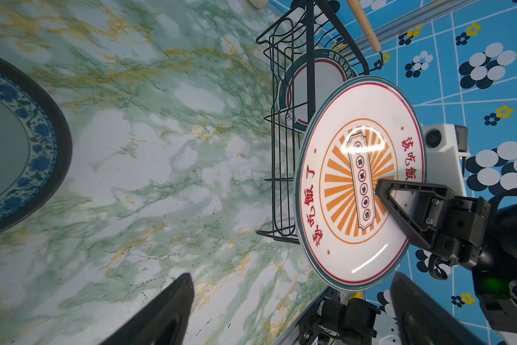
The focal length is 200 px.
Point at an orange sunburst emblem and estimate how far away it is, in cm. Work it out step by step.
Pixel: (349, 192)
Edge pixels: (343, 241), (371, 120)
Span in the image = sqrt((371 - 343)**2 + (241 - 120)**2) = 124 px
Real span ~ 10.8 cm
Depth = focal length * real span / span in the image = 200 * 10.8 / 124 = 17.4 cm
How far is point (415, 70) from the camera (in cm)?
66.7
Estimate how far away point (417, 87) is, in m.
0.665
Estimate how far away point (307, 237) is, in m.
0.149
